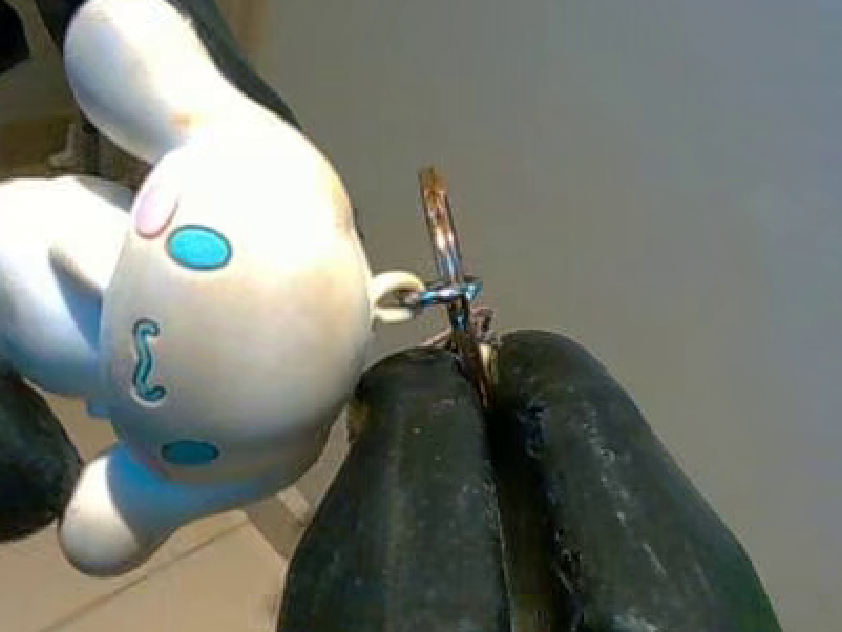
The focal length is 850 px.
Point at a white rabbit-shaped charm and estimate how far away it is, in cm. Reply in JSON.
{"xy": [196, 313], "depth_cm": 8.1}
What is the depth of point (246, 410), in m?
0.083
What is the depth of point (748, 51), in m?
0.457
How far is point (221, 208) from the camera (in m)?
0.083
